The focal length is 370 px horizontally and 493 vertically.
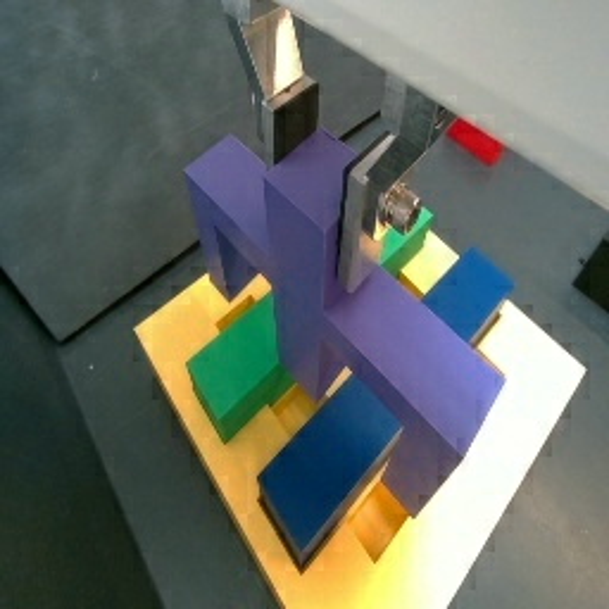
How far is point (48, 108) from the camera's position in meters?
0.309

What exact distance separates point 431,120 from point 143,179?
31.2 centimetres

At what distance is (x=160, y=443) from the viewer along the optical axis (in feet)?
0.941

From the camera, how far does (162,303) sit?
1.150 ft

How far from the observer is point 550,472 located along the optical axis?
279 mm

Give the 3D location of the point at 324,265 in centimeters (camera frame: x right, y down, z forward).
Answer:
(1.0, -1.2, 13.8)

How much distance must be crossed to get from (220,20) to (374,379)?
0.348 meters

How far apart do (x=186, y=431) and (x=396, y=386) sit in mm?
178

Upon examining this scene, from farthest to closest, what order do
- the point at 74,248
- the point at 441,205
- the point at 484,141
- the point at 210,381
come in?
1. the point at 484,141
2. the point at 441,205
3. the point at 74,248
4. the point at 210,381

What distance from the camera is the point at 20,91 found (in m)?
0.300

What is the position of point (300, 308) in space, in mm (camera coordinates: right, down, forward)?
(2, 0, 169)

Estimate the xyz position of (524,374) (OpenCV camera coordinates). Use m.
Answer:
(0.158, 0.035, 0.256)

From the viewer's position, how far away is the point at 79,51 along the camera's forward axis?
12.54 inches

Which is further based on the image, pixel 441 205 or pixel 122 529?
pixel 441 205

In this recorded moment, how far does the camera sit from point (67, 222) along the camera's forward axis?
32.0 cm

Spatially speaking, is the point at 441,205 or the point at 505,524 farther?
the point at 441,205

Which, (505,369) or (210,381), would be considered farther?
(505,369)

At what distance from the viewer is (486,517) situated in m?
0.213

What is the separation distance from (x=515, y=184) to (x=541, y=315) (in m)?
0.147

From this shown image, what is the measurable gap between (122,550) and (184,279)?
187mm

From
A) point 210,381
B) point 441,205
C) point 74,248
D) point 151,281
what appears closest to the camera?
point 210,381

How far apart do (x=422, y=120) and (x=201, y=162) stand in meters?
0.132

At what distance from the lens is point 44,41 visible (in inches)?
12.06
